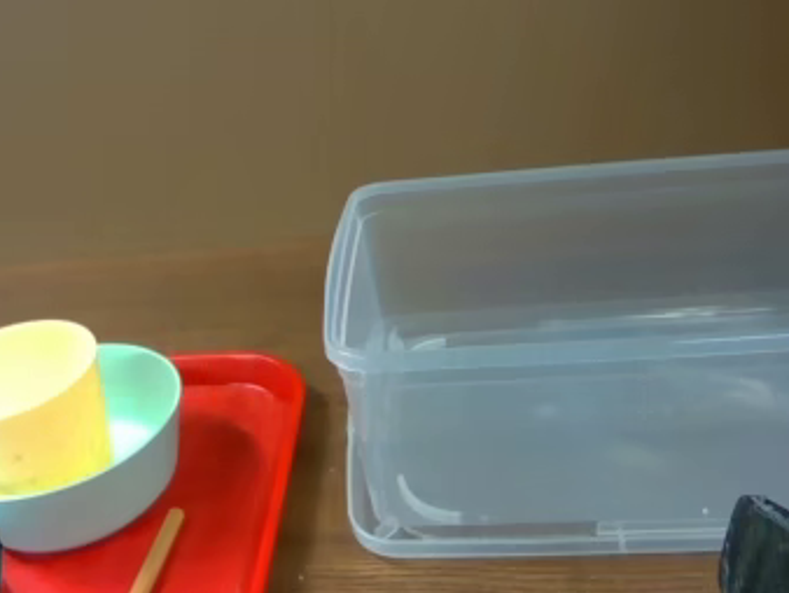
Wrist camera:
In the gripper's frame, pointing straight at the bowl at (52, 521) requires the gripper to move down.
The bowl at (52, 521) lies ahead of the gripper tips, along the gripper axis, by 6.8 in.
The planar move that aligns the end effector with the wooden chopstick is 3.6 in left and 7.3 in down.
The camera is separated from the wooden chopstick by 12.8 in.
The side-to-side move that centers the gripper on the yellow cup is 6.0 in left.
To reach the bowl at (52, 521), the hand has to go left.
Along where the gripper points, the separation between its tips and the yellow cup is 7.8 in.
